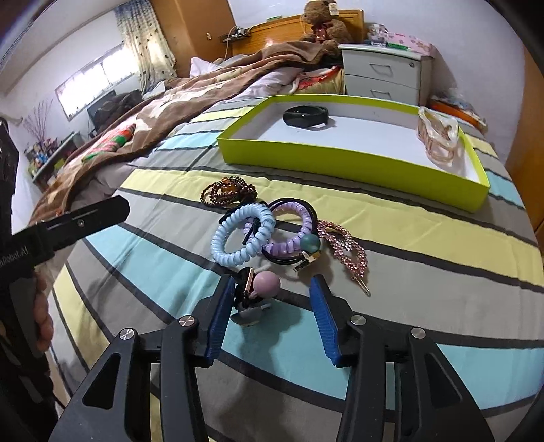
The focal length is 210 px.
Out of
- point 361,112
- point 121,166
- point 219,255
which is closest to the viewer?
point 219,255

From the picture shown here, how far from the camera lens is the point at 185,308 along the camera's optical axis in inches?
5.12

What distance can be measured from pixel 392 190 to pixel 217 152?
208mm

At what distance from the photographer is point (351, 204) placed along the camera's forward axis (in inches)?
6.15

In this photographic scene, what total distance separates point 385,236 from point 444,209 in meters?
0.069

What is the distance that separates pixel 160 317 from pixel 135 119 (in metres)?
1.213

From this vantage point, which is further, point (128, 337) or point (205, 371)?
point (205, 371)

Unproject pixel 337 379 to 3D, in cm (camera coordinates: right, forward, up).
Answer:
(3.5, 8.6, -8.1)

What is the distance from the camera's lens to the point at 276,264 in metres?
0.139

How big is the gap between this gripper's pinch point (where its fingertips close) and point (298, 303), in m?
0.020

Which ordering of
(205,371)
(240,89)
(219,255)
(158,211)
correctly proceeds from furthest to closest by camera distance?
(240,89) → (158,211) → (219,255) → (205,371)

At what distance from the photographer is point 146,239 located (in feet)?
0.601

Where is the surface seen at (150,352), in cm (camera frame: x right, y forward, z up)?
(-4.7, 6.1, -4.8)

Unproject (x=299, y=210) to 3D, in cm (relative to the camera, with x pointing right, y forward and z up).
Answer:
(2.1, 15.6, 1.4)

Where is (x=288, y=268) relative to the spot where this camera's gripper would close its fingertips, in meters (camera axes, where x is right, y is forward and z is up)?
(0.011, 0.007, 0.010)

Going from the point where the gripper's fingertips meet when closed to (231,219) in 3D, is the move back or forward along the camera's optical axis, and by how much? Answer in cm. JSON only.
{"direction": "forward", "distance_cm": 3.3}

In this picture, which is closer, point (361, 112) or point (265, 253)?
point (265, 253)

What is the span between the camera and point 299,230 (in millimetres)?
153

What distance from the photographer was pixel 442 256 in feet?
0.361

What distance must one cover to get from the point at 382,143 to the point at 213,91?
3.029 feet

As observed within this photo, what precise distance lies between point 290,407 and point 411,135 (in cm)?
29.6

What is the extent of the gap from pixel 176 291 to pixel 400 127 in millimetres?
312

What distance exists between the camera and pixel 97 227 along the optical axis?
9.9 cm

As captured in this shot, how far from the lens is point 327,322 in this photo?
78mm

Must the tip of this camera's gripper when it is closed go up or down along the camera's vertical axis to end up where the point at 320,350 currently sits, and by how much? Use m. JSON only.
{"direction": "down", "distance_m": 0.031}

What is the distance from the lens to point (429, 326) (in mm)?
88
